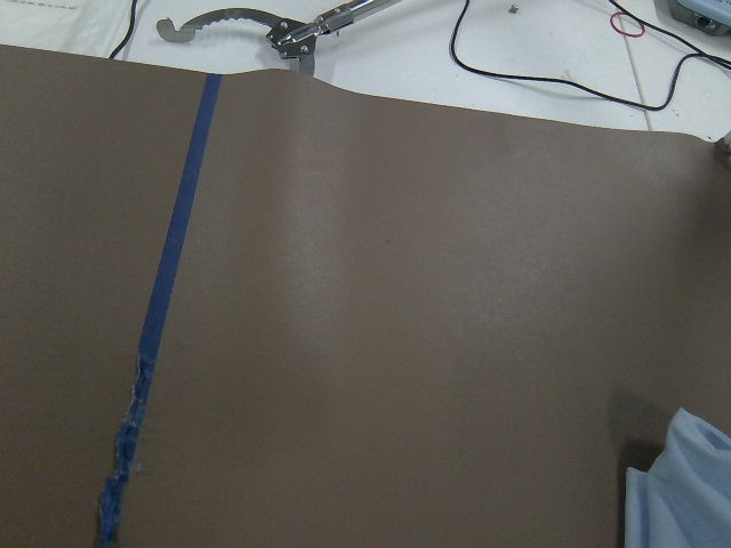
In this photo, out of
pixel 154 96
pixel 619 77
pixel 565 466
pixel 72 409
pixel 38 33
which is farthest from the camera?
pixel 619 77

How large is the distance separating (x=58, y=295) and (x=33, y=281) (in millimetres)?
16

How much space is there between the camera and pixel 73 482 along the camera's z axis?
0.777 feet

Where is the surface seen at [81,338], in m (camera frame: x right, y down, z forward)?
(-0.143, 0.031, 0.266)

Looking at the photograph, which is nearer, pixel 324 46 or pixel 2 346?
pixel 2 346

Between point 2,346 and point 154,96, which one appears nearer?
point 2,346

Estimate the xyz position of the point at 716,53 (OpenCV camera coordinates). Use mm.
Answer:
(413, -264, 622)

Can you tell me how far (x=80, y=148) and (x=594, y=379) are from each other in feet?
1.070

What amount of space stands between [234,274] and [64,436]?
11.2 centimetres

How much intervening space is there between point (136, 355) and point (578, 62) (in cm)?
54.3

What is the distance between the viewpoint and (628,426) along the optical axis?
0.936 feet

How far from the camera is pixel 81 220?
0.967ft

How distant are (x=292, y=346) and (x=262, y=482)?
0.068 meters

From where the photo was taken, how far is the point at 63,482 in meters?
0.236

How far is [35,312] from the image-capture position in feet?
0.882

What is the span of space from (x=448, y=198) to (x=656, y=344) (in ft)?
0.493

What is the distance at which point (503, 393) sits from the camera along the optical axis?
0.931ft

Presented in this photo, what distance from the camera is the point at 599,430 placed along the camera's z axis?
0.925ft

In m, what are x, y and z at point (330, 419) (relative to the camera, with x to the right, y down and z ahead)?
(-0.018, 0.071, 0.265)

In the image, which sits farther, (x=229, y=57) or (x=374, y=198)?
(x=229, y=57)

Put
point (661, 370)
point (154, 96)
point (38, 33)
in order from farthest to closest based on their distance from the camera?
point (38, 33)
point (154, 96)
point (661, 370)

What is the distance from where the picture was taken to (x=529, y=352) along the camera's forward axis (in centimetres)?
29.7

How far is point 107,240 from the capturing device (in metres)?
0.292
